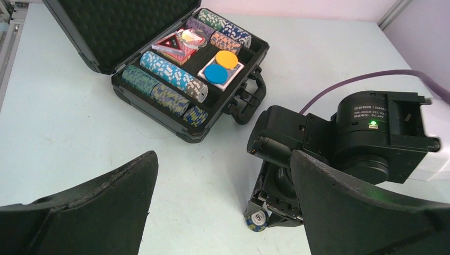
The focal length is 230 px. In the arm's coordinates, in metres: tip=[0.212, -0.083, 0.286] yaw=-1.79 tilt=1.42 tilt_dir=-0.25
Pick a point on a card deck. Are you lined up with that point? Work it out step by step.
Card deck: pixel (188, 52)
Going straight down, the gripper lands at: (192, 221)
Gap right in the picture ≈ -0.037 m
Gap up in the picture ≈ 0.331 m
Picture right, in the arm's axes = (cos(yaw), sin(yaw)) = (cos(-1.79), sin(-1.79)) = (-0.217, -0.976)
Picture up, in the arm's axes = (-sin(yaw), cos(yaw)) = (0.976, -0.217)
Move = gap right · picture right + gap up · picture up = -0.037 · (-0.217, -0.976) + 0.331 · (0.976, -0.217) = (0.331, -0.036) m
New position = tip + move = (0.212, -0.083) + (0.331, -0.036) = (0.543, -0.119) m
Length of the move = √(0.331² + (-0.036)²) = 0.333 m
Lined up (within 0.02 m)? 0.333 ≥ 0.02, so no
